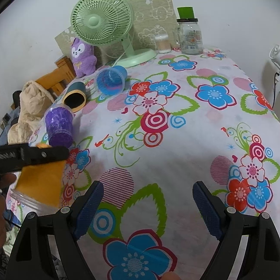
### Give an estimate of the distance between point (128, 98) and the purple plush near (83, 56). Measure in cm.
about 40.8 cm

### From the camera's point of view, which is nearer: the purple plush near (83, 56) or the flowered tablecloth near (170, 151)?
the flowered tablecloth

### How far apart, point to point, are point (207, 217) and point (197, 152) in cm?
about 9.7 cm

